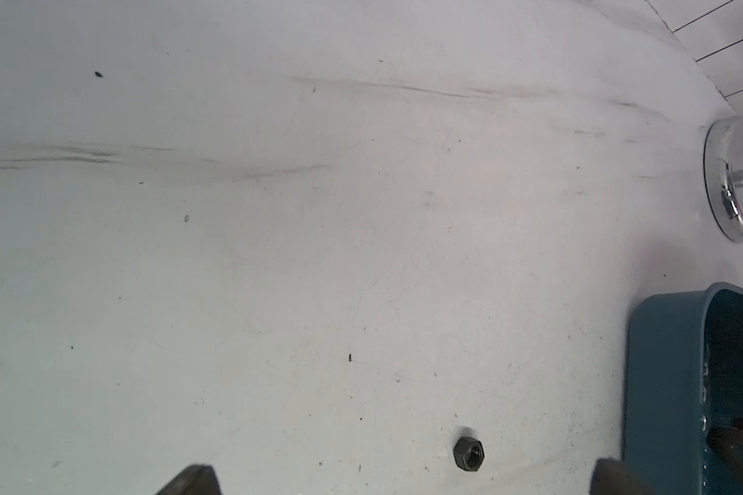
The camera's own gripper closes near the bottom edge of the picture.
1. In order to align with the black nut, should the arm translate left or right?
right
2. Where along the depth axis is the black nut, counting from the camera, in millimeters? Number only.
259
